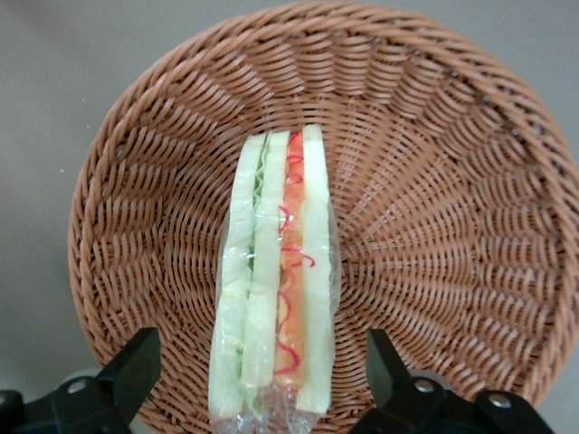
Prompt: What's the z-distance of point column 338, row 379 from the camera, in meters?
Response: I'd estimate 0.255 m.

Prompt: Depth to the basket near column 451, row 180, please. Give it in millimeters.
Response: Somewhere near 223 mm.

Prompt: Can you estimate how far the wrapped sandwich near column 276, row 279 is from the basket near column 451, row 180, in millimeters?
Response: ~140 mm

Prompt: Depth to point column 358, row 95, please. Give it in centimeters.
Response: Roughly 21.6 cm from the viewpoint.

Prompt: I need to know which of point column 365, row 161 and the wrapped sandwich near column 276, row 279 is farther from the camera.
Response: My answer is point column 365, row 161.

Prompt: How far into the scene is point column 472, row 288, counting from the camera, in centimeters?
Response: Point column 472, row 288 sits about 23.5 cm away.

